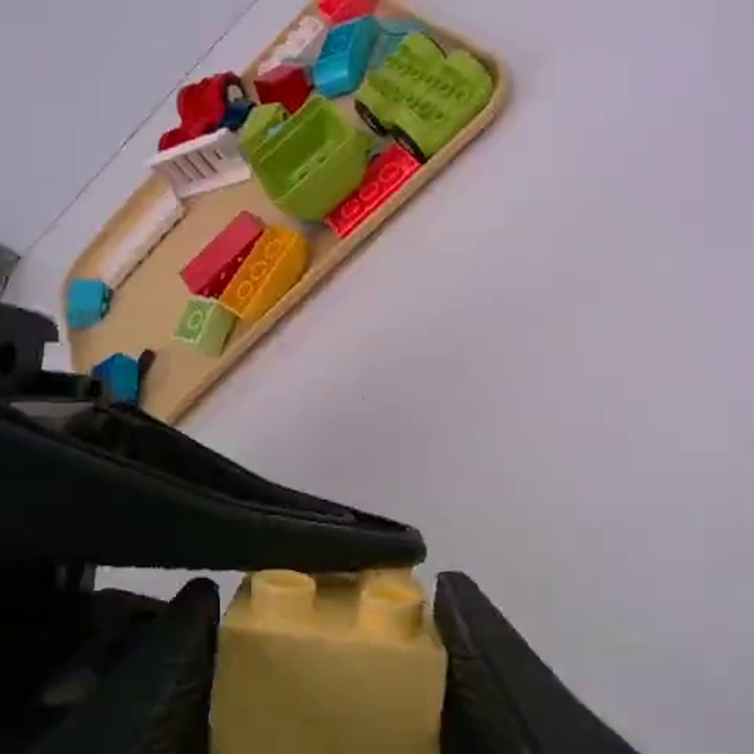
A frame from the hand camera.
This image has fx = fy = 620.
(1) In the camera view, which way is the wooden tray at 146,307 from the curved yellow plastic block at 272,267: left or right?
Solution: left
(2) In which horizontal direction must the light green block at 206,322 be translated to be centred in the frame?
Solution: right
